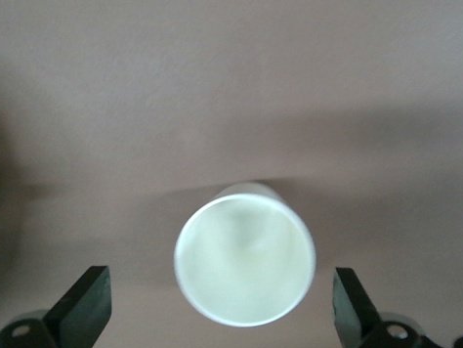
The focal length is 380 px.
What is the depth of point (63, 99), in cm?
28.7
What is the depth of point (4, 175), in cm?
29.5
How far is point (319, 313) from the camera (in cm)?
29.9
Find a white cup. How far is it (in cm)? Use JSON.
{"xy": [245, 255], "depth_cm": 28.9}
